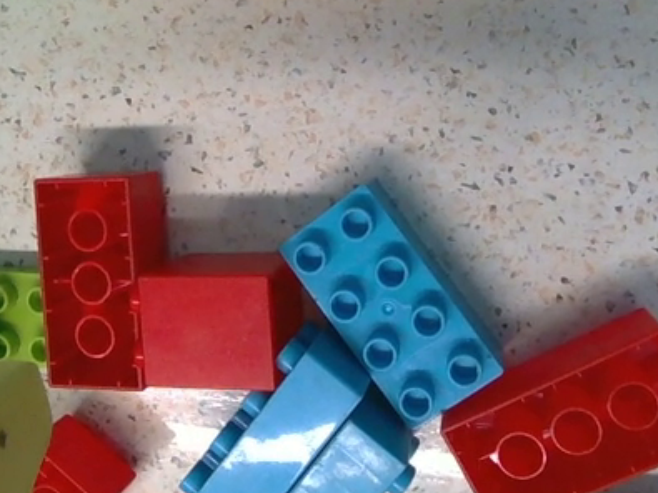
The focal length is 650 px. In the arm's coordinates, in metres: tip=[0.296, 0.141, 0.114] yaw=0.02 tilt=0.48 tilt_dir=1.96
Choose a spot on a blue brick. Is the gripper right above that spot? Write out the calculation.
Blue brick: pixel (388, 303)
Where the gripper would land: (412, 275)
Gap right in the picture ~ -0.007 m
Gap up in the picture ~ -0.009 m
Picture right, in the arm's axes = (cos(yaw), sin(yaw)) = (cos(0.02), sin(0.02)) = (1.000, 0.020)
Picture up, in the arm's axes = (-sin(yaw), cos(yaw)) = (-0.020, 1.000)
Move = gap right * picture right + gap up * picture up = -0.007 * (1.000, 0.020) + (-0.009) * (-0.020, 1.000) = (-0.007, -0.009) m
Target = tip + move = (0.296, 0.141) + (-0.007, -0.009) = (0.289, 0.132) m
Distance to move = sqrt((-0.007)**2 + (-0.009)**2) = 0.011 m
Lined up (within 0.02 m)? 0.011 < 0.02, so yes
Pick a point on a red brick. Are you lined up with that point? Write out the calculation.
Red brick: pixel (563, 413)
Where the gripper would land: (412, 275)
Gap right in the picture ~ 0.039 m
Gap up in the picture ~ -0.036 m
Picture right, in the arm's axes = (cos(yaw), sin(yaw)) = (cos(0.02), sin(0.02)) = (1.000, 0.020)
Picture up, in the arm's axes = (-sin(yaw), cos(yaw)) = (-0.020, 1.000)
Move = gap right * picture right + gap up * picture up = 0.039 * (1.000, 0.020) + (-0.036) * (-0.020, 1.000) = (0.040, -0.035) m
Target = tip + move = (0.296, 0.141) + (0.040, -0.035) = (0.336, 0.106) m
Distance to move = sqrt(0.040**2 + (-0.035)**2) = 0.053 m
Lined up (within 0.02 m)? 0.053 >= 0.02, so no
